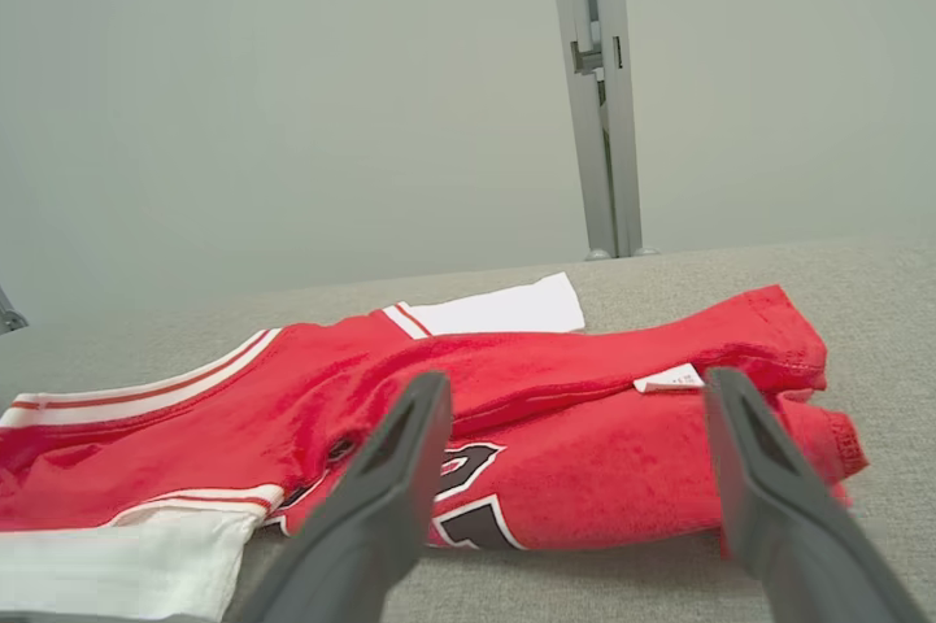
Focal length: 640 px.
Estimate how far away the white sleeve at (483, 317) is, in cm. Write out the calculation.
Real size ≈ 11.5 cm
Opposite edges: (407, 332), (577, 300)
Apparent size = √((577 − 407)² + (332 − 300)²) = 173 px
Depth = focal length × real size / apparent size = 640 × 11.5 / 173 = 42.5 cm
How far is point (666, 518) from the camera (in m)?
0.217
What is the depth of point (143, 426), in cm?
36.2
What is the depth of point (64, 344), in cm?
53.1
